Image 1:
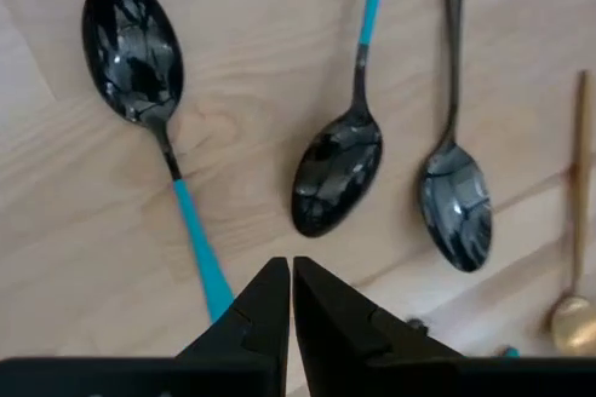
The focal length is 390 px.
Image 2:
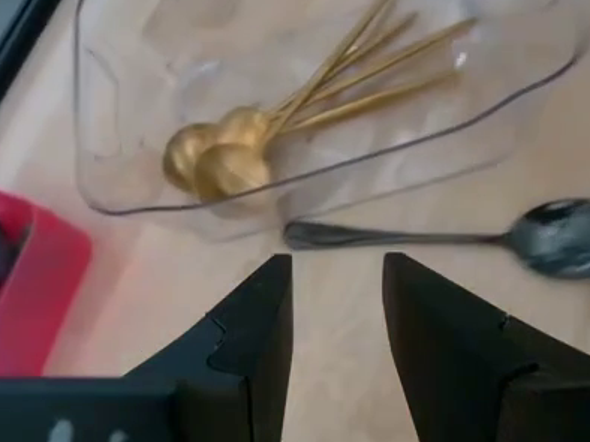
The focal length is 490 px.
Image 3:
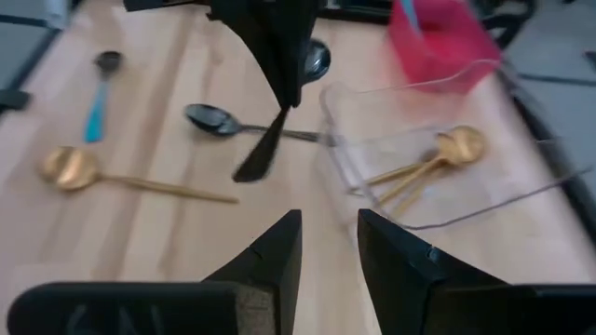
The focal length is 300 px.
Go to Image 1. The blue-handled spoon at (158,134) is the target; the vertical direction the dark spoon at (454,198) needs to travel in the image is up.
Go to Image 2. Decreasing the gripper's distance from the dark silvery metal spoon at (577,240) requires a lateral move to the right.
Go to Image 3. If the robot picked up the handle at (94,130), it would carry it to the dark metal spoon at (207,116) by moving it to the right in the frame.
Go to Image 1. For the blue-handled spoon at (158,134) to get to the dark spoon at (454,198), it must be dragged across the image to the right.
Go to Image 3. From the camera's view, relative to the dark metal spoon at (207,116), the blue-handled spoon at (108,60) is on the left.
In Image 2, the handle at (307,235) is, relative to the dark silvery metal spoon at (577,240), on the left.
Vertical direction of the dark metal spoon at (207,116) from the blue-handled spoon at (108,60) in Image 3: down
